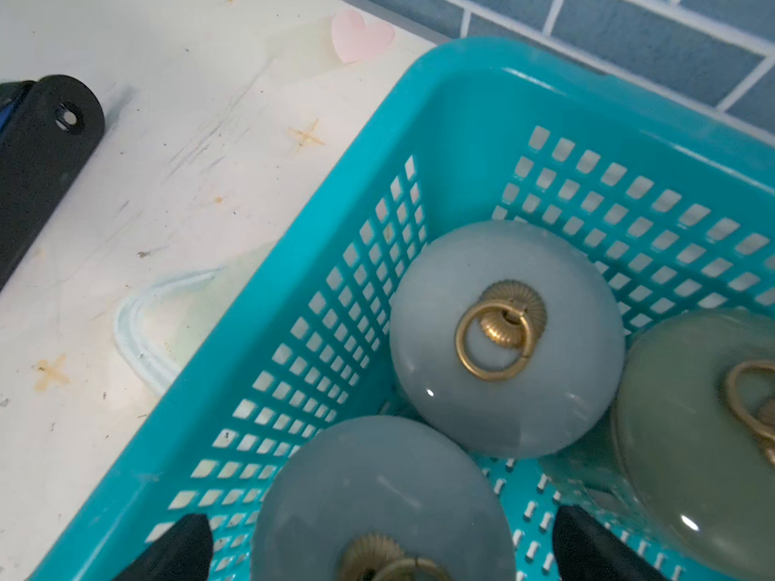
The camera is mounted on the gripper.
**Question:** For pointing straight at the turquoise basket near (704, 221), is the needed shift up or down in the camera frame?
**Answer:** Up from the camera's view.

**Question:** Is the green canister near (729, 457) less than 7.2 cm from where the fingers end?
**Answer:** Nope.

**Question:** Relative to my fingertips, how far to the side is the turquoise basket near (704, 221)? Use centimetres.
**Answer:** 13 cm to the right, roughly.

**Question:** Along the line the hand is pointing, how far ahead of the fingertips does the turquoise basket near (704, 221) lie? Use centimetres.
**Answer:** The turquoise basket near (704, 221): 8 cm.

